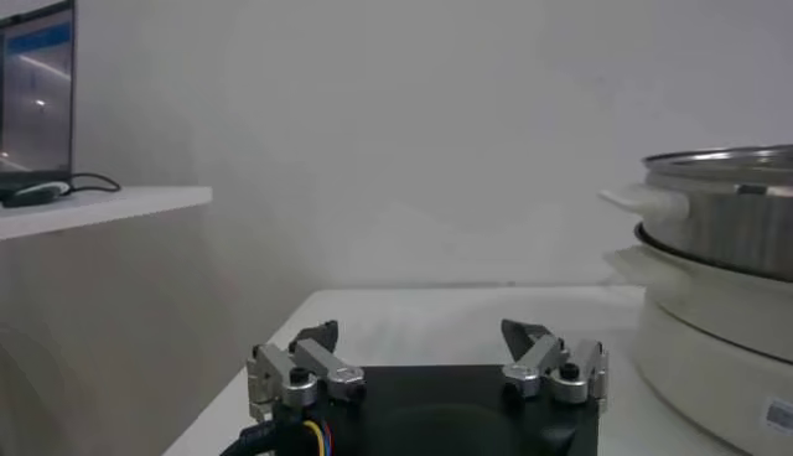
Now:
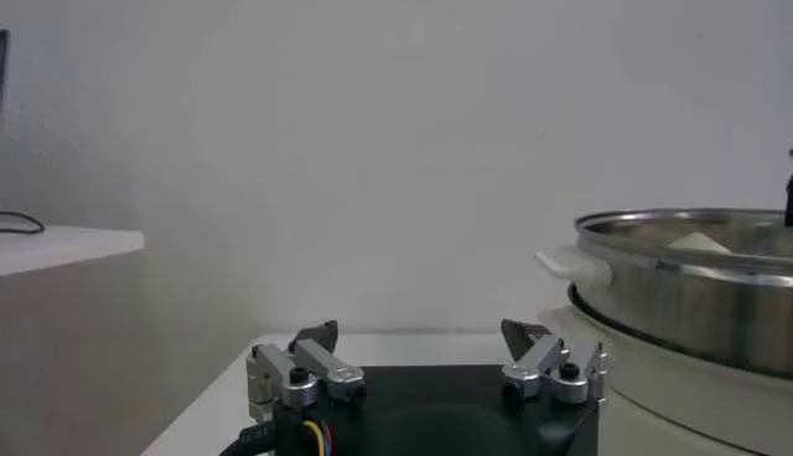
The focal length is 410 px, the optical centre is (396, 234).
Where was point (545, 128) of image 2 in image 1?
[602, 72]
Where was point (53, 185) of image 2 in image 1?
[119, 152]
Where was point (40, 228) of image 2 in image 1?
[117, 188]
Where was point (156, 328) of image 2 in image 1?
[218, 286]
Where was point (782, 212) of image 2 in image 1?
out of view
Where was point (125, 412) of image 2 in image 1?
[194, 363]
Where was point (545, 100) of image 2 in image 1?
[603, 43]
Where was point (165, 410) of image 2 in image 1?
[229, 362]
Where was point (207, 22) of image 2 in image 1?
out of view
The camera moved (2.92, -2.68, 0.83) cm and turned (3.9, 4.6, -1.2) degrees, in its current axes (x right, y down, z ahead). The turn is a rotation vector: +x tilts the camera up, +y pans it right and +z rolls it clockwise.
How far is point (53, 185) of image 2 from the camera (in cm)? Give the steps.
In image 1: (119, 152)
Lens distortion: small
Corrected for the turn = (119, 152) rotated by (-3.9, -4.6, 1.2) degrees = (74, 170)
Disparity in x = 74 - 53 = 21 px
Pixels from centre = 74 - 396 = -322 px
Depth = (focal length · move right - pixels from centre · move ahead) / disparity = (410 · 2.92 - (-322) · 0.83) / 21 = (1197.2 - (-267.26)) / 21 = 1464.46 / 21 = 69.7 cm
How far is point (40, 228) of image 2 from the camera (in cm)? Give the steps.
In image 1: (117, 188)
Lens distortion: small
Corrected for the turn = (117, 188) rotated by (-3.9, -4.6, 1.2) degrees = (69, 208)
Disparity in x = 69 - 40 = 29 px
Pixels from centre = 69 - 396 = -327 px
Depth = (focal length · move right - pixels from centre · move ahead) / disparity = (410 · 2.92 - (-327) · 0.83) / 29 = (1197.2 - (-271.41)) / 29 = 1468.61 / 29 = 50.6 cm
